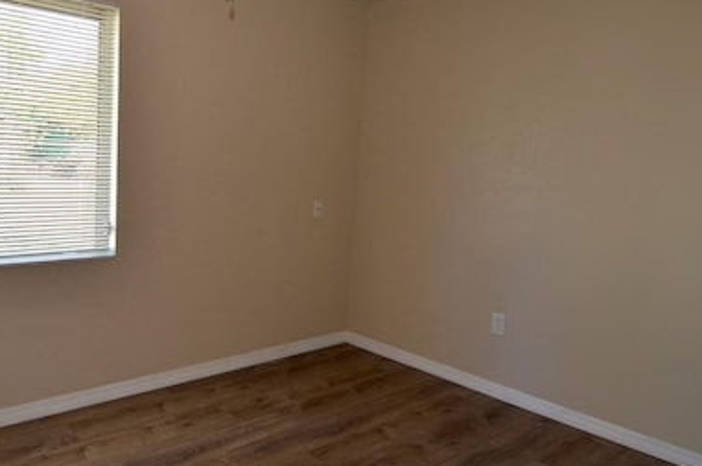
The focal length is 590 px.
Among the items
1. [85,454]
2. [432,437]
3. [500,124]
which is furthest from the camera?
[500,124]

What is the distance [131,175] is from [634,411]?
2.90m

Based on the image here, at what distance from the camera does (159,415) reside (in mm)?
2986

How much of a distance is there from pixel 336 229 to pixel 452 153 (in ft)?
3.26

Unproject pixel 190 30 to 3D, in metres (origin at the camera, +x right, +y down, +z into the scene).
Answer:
(-0.90, -1.14, 3.21)

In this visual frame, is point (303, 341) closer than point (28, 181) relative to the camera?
No

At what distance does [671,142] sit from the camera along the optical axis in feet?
10.00

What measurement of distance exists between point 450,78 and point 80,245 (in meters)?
2.47

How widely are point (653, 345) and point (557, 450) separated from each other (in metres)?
0.71

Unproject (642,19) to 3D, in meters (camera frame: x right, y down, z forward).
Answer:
(1.42, -1.06, 3.10)

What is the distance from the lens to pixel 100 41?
9.37ft

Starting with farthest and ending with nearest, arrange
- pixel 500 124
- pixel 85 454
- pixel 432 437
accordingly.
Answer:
pixel 500 124 > pixel 432 437 > pixel 85 454

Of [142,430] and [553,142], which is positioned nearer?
[142,430]

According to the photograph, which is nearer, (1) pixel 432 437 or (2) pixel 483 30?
(1) pixel 432 437

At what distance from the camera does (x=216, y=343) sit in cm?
361

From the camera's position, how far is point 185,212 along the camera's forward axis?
3.33m

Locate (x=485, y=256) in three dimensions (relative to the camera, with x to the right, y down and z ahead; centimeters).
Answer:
(81, 15, 374)

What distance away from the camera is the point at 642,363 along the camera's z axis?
318 centimetres

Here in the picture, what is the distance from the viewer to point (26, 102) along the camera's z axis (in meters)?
2.61

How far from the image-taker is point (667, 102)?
3.05 metres

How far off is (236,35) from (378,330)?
7.37 ft

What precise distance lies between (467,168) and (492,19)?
90cm

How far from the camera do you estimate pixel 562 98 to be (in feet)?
11.2
